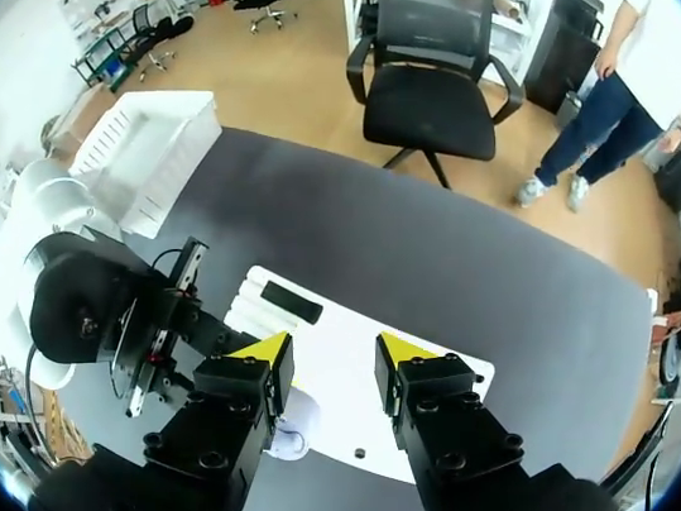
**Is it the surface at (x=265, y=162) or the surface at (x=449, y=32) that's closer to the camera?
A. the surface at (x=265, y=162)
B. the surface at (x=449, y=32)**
A.

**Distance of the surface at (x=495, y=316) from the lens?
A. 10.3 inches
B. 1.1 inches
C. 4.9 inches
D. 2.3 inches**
A.

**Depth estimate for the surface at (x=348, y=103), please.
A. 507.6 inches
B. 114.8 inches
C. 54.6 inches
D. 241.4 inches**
C.

